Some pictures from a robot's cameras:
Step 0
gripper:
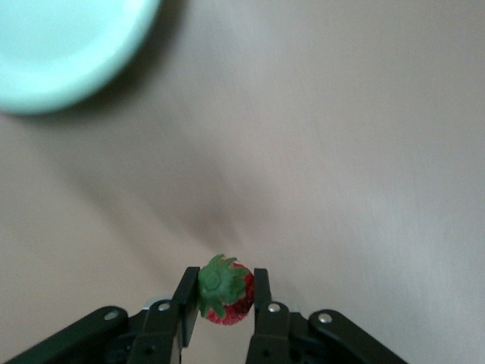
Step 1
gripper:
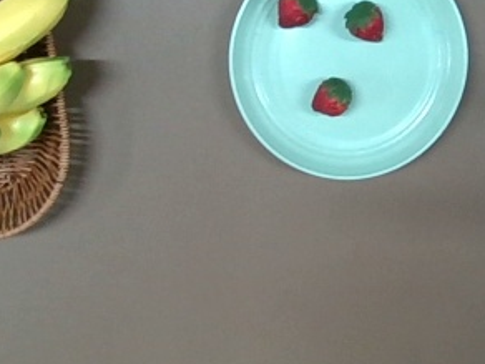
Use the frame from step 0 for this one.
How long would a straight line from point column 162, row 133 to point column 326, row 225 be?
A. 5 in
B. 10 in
A
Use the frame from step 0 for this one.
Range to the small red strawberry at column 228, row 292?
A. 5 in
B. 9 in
A
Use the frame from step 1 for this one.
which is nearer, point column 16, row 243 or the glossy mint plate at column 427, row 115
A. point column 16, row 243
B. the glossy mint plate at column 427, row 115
B
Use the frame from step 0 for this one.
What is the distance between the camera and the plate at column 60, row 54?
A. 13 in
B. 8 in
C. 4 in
B
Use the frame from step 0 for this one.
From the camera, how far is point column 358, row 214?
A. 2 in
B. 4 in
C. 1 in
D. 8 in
D
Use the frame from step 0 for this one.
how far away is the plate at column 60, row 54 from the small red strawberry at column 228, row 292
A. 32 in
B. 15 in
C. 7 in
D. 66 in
C
